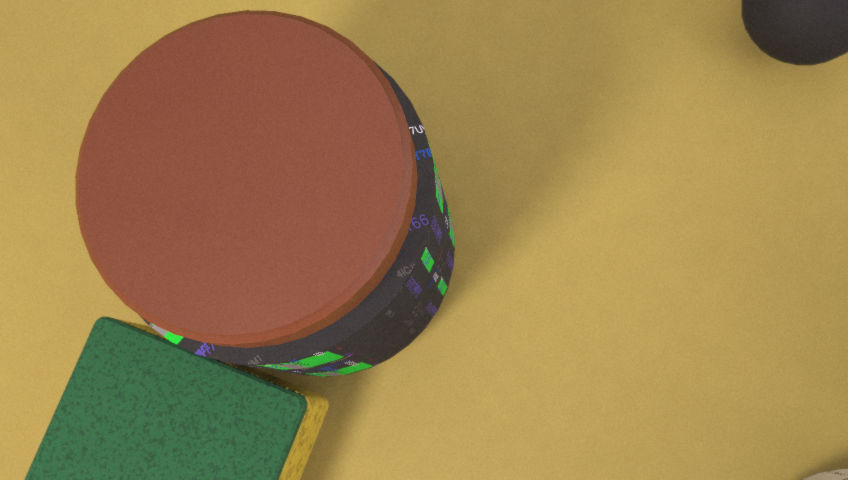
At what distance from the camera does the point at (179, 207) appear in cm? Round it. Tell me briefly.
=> That's 20 cm.
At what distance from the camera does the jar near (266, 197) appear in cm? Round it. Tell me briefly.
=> That's 20 cm.
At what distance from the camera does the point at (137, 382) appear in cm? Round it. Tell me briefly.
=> That's 26 cm.
